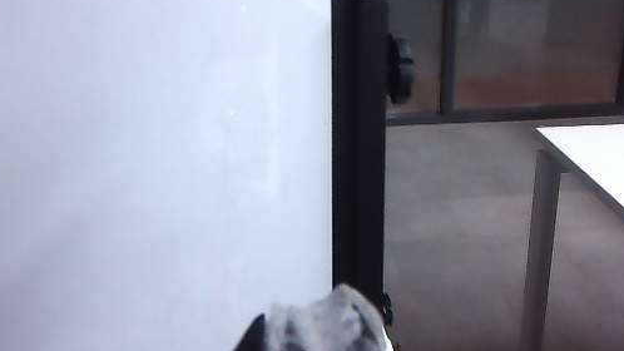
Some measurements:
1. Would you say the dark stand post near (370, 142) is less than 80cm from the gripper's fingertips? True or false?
true
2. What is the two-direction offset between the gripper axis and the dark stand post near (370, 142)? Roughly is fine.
right 3cm, down 15cm
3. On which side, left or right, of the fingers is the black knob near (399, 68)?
right
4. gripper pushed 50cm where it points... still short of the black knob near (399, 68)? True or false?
false
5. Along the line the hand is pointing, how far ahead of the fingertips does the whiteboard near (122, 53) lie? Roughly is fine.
roughly 27cm
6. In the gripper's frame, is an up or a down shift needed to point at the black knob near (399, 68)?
down
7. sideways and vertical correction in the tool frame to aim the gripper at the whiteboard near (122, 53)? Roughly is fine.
left 13cm, down 9cm
